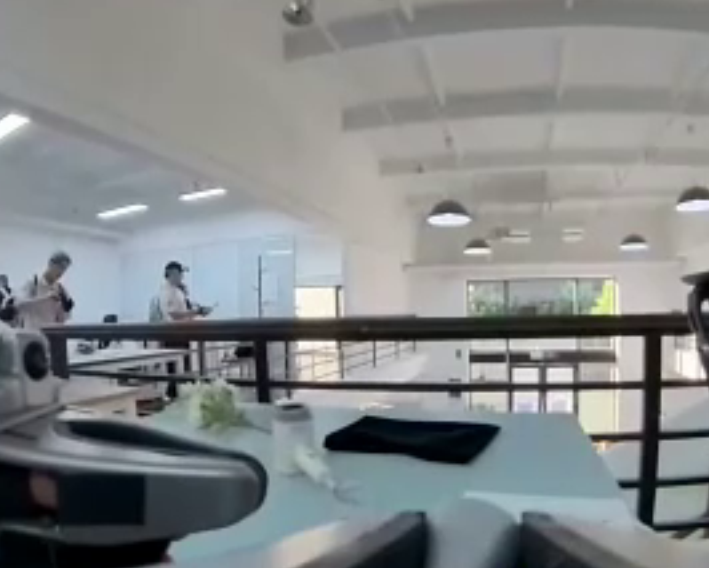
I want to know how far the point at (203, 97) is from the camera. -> 3.6 meters
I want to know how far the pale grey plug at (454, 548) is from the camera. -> 0.1 meters
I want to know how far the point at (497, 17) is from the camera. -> 3.1 meters
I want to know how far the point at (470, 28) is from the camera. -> 3.2 meters
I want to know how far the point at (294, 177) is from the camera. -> 4.9 meters
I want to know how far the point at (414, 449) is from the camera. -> 0.7 meters
